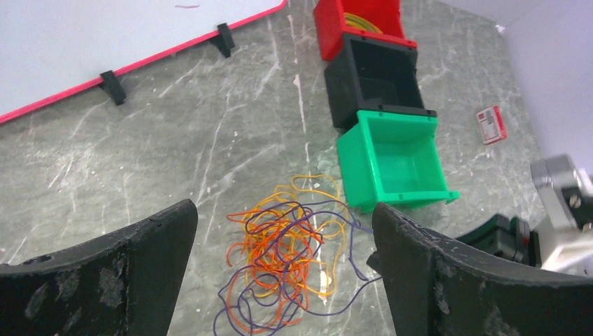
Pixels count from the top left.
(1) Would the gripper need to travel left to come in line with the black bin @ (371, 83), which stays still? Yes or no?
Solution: no
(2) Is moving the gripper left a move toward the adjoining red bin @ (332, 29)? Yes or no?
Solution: no
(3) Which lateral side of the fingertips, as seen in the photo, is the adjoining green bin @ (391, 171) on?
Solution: right
